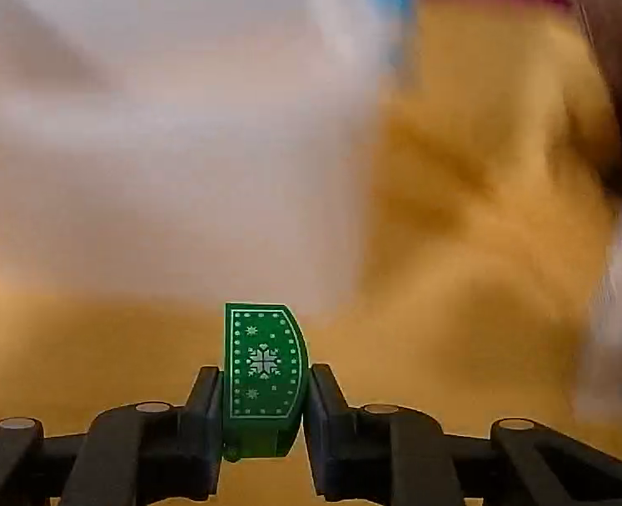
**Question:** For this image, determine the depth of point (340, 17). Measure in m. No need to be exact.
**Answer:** 0.31 m.

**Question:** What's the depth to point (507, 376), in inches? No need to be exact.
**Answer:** 10 in.

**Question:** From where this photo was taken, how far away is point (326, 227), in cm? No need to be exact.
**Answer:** 22 cm.

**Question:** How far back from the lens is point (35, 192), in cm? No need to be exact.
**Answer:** 22 cm.

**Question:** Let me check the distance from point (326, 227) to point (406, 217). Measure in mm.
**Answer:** 96 mm.

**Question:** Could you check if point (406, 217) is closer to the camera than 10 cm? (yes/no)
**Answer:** No.

